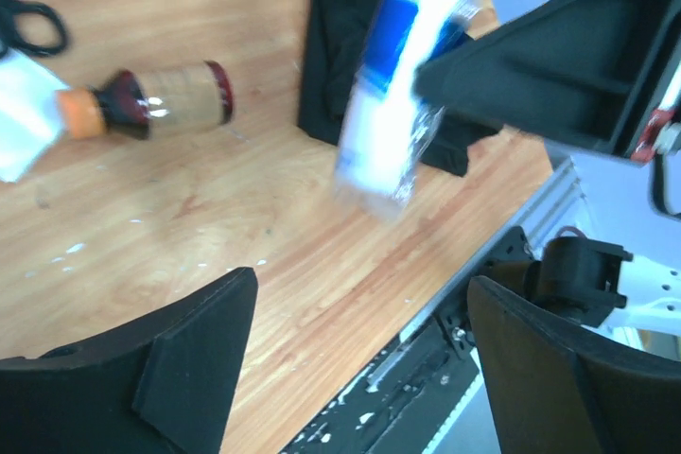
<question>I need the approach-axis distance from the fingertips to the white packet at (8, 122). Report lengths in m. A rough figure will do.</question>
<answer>0.11 meters</answer>
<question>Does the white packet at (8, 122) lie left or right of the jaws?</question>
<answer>left</answer>
